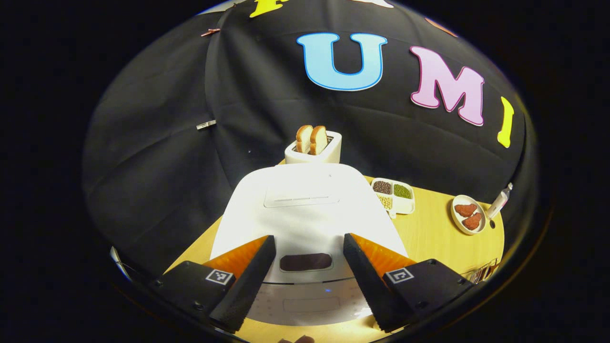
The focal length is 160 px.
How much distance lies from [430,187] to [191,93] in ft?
3.908

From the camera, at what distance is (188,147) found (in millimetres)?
564

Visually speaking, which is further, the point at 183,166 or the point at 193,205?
the point at 193,205

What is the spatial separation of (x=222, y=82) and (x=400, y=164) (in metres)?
0.893

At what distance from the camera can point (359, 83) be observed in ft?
1.324

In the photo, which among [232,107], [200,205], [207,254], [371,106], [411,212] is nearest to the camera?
[207,254]

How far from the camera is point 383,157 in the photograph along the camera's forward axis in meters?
0.529

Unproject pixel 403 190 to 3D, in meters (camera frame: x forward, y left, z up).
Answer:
(0.450, -0.336, -0.064)

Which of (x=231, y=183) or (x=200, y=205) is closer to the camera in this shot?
(x=200, y=205)

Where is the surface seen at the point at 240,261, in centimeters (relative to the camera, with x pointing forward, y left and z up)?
(9.3, 5.2, -7.8)

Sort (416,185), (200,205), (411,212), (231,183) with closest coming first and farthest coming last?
(411,212) < (416,185) < (200,205) < (231,183)

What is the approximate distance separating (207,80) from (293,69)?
1.475 feet

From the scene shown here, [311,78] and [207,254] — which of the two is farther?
[311,78]

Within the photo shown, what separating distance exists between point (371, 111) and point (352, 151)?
0.631 feet

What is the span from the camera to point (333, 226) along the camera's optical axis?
17.7 centimetres

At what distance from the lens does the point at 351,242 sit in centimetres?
12.9

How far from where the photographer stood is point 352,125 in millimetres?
510

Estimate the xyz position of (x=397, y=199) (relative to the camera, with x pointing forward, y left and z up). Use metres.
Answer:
(0.418, -0.289, -0.091)

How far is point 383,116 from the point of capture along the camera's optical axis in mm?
442

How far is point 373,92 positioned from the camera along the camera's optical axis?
406mm

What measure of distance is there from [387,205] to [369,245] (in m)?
0.345

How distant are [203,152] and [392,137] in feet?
2.830

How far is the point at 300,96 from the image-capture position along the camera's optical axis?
0.511 meters
